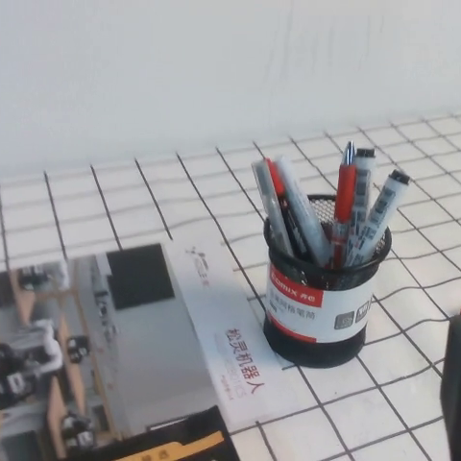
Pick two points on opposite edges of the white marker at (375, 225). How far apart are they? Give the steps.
Real size: about 6.9 cm
Endpoints: (356, 264), (402, 172)
Size in the image = sqrt((402 - 356)^2 + (264 - 172)^2) = 103 px
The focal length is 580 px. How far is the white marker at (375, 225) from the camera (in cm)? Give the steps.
Depth = focal length * real size / size in the image = 580 * 6.9 / 103 = 38.9 cm
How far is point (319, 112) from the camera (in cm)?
74.9
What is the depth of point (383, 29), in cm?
70.3
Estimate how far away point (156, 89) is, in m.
0.641
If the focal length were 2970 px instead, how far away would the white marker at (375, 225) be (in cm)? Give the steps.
Depth = focal length * real size / size in the image = 2970 * 6.9 / 103 = 199.0 cm
